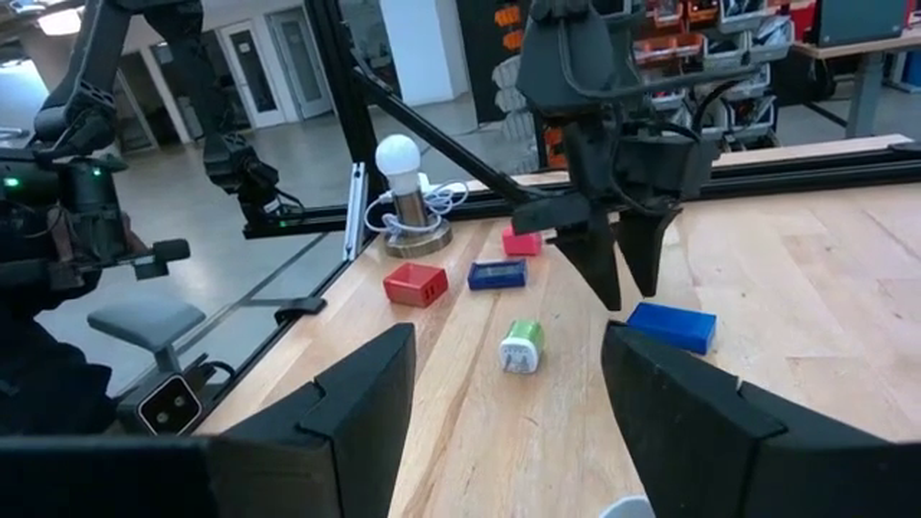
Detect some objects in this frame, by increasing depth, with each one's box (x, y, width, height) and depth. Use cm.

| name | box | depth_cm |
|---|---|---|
| red box | [383, 263, 65, 45] | 49.5 |
| blue box | [468, 259, 59, 32] | 50.3 |
| light bulb lamp | [376, 134, 76, 124] | 58.5 |
| gray stool | [88, 299, 118, 74] | 73.6 |

